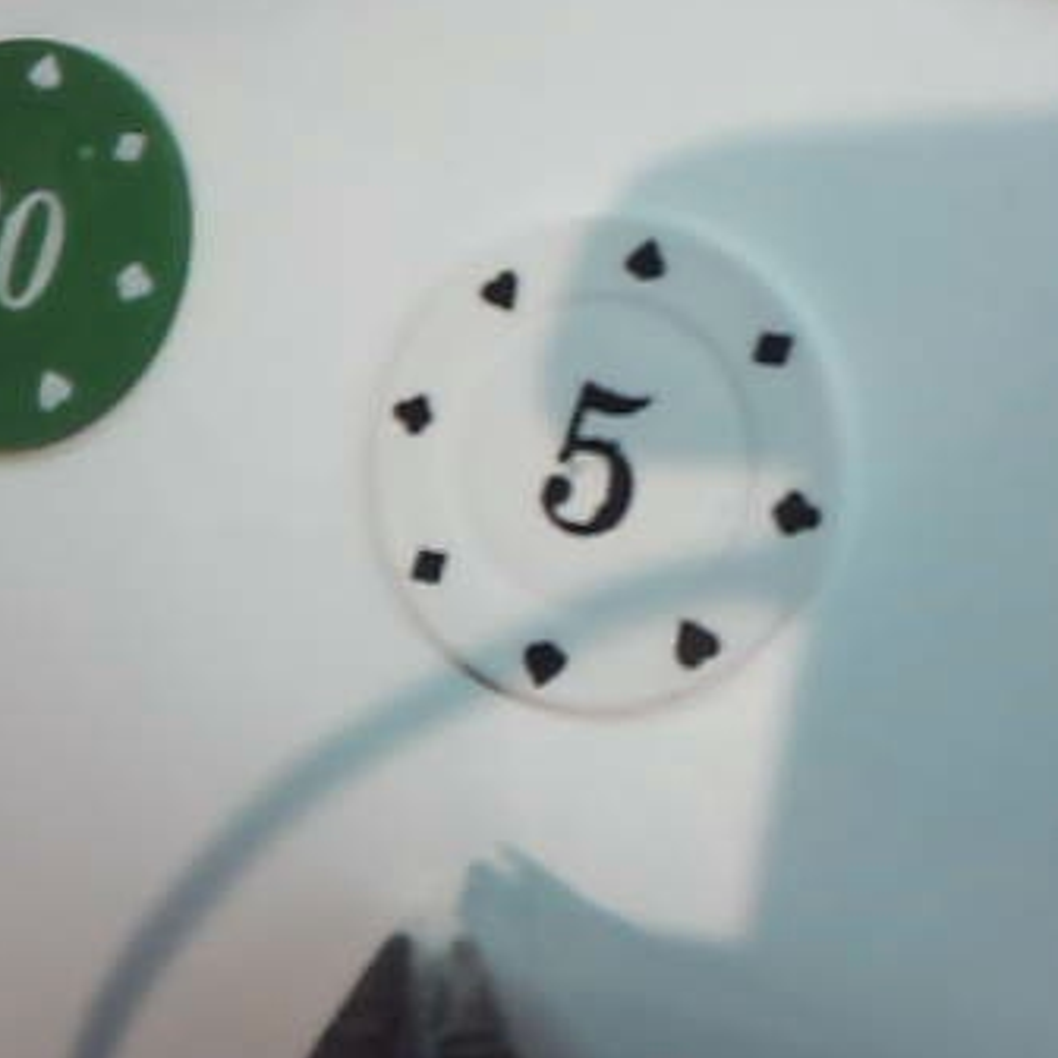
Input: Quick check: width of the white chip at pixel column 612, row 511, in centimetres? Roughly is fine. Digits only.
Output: 4
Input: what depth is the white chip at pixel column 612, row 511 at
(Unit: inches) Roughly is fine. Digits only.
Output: 4
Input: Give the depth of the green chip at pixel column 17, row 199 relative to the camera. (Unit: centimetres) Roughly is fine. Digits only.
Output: 13
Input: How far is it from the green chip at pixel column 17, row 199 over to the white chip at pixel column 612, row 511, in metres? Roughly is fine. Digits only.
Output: 0.06
